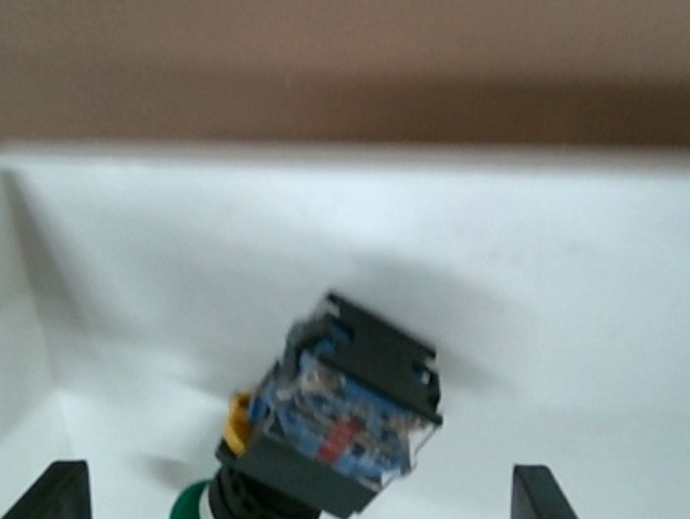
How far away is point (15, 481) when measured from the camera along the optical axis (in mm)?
223

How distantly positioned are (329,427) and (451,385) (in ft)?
0.15

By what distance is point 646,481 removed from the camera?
0.23 metres

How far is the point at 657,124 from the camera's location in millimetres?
230

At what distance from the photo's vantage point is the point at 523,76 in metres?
0.23

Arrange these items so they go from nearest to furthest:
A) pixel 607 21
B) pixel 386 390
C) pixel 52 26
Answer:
pixel 386 390 → pixel 607 21 → pixel 52 26

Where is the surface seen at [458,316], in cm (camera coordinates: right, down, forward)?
(3.3, 1.6, 20.9)

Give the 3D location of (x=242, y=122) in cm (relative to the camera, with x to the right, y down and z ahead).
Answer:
(-3.5, -4.7, 24.5)

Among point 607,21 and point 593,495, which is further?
point 593,495

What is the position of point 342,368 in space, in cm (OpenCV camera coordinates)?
(-0.1, 2.9, 19.0)

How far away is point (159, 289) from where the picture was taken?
215mm

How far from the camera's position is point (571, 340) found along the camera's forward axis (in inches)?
8.24

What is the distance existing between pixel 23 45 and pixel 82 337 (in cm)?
10.1

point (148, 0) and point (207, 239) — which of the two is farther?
point (148, 0)

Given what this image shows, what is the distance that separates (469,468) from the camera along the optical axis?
0.24 m

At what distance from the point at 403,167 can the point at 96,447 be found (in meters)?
0.15

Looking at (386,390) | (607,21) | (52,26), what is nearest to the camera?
(386,390)

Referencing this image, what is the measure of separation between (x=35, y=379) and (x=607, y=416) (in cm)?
18.0

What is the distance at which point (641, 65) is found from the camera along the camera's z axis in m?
0.22

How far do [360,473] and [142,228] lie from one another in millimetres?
92

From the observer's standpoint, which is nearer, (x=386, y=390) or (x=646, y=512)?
(x=386, y=390)

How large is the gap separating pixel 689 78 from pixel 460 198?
93 millimetres

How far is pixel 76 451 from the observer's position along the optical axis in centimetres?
24.9
